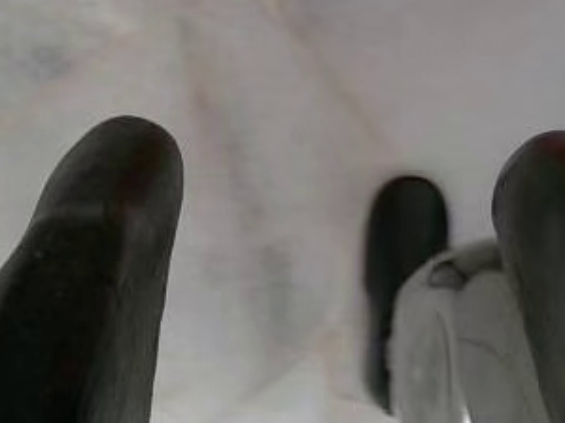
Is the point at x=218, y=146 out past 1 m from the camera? nope
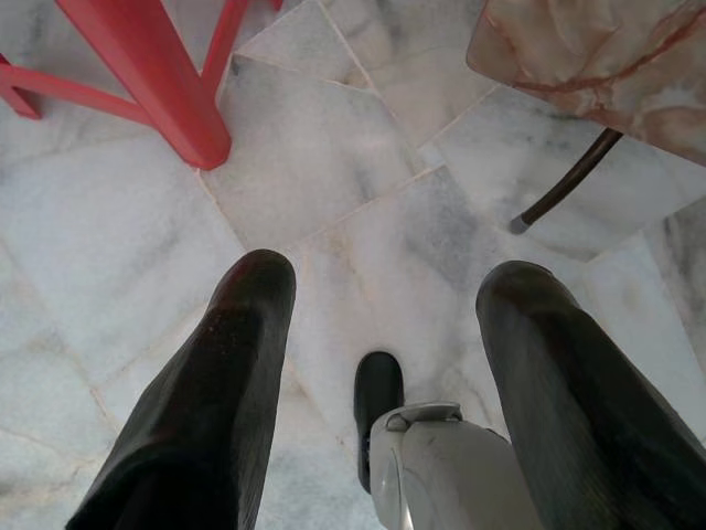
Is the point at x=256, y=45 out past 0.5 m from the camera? yep
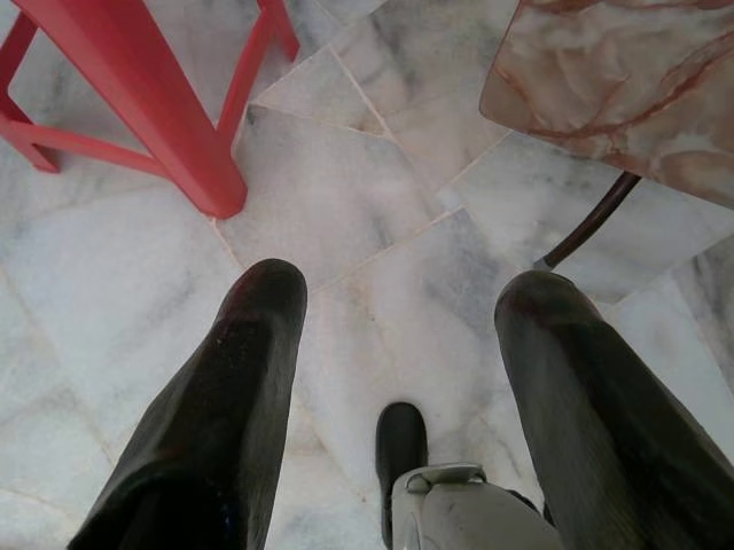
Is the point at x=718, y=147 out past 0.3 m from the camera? yep
